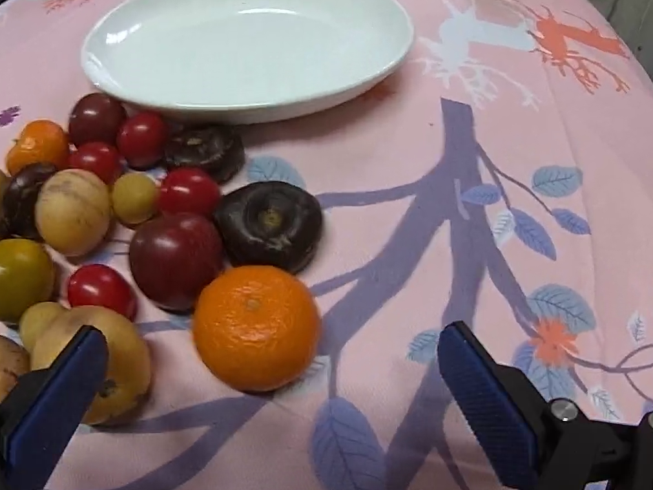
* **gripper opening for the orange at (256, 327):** 4.5 cm
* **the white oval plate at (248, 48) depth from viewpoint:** 29.5 cm
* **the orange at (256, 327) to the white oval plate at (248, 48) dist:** 23.8 cm
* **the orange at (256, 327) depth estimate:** 12.7 cm
